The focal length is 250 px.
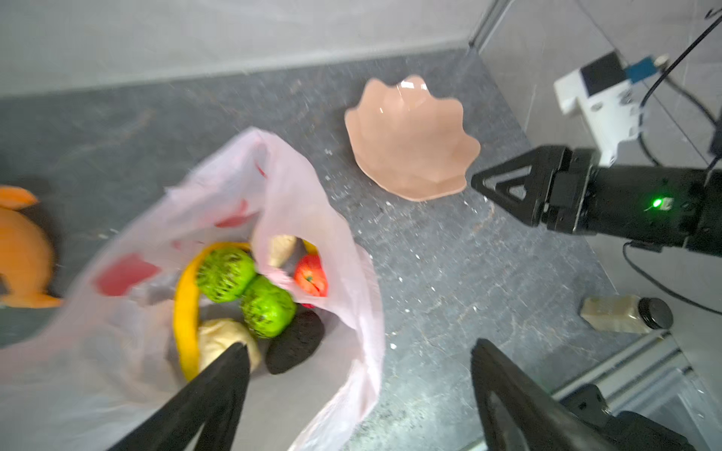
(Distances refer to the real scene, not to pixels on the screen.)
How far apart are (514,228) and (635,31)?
372mm

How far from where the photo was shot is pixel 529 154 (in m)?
0.233

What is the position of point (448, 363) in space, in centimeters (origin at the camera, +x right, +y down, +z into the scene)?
(14.0, 22.2, 40.2)

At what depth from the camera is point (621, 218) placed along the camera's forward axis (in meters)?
0.196

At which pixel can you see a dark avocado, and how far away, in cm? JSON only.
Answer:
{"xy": [294, 342], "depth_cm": 33.2}

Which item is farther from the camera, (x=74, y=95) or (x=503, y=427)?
(x=74, y=95)

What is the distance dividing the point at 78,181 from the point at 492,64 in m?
0.930

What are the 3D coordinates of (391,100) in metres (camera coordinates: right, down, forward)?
(0.062, -0.218, 0.516)

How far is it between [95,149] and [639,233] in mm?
700

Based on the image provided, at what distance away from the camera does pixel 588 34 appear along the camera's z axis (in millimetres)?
497

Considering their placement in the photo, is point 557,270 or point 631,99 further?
point 557,270

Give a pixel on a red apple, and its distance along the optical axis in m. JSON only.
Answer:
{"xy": [311, 275], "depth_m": 0.349}

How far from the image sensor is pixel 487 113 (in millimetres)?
607

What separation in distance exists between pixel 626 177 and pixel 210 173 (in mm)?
341

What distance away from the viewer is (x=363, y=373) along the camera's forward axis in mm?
195

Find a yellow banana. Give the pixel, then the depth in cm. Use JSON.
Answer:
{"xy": [183, 309], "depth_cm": 33.9}

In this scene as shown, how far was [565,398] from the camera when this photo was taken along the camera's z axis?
0.413 metres

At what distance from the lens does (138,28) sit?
423 millimetres

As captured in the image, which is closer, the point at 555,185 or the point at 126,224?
the point at 555,185

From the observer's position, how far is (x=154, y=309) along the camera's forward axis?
36.0 centimetres
